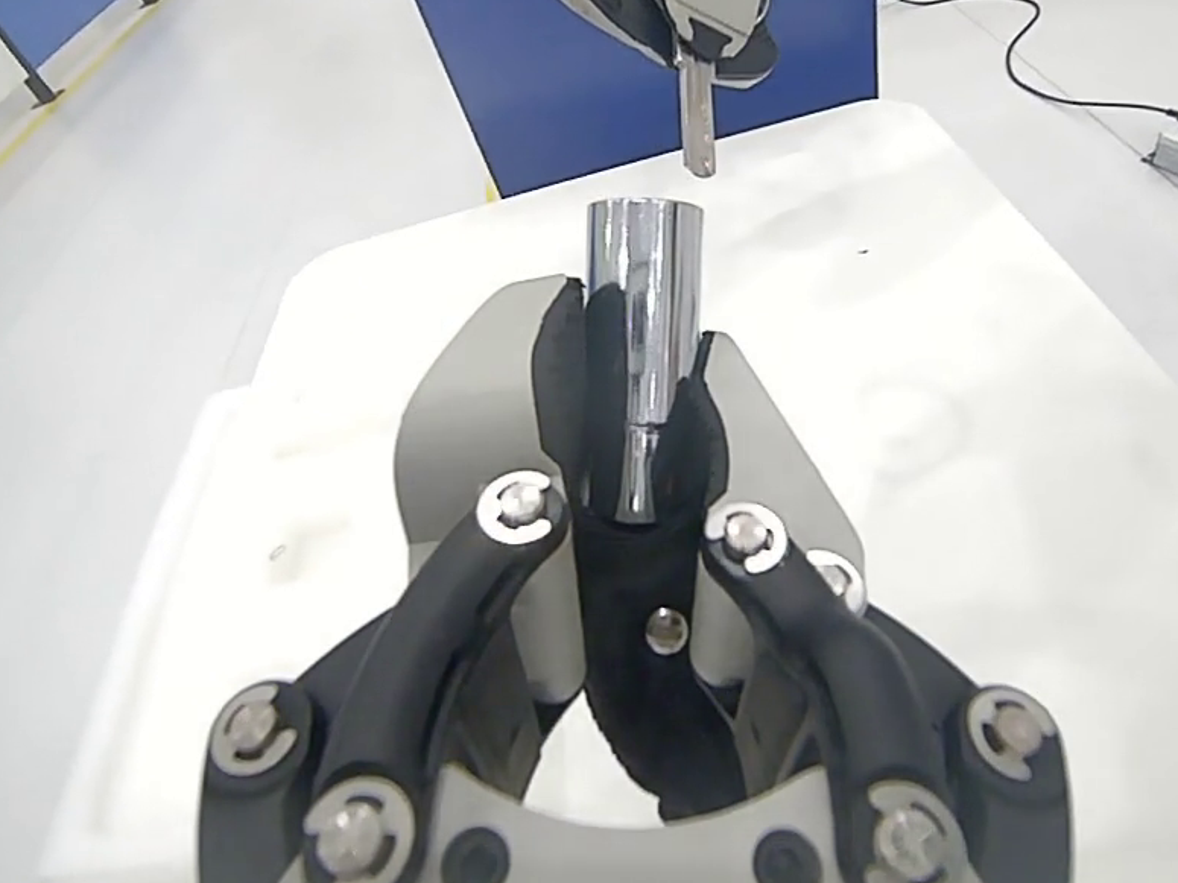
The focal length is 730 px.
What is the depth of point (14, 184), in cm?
285.2
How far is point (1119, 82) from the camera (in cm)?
159.4
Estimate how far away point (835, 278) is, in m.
0.51
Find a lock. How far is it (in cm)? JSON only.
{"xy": [640, 360], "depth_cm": 11.2}
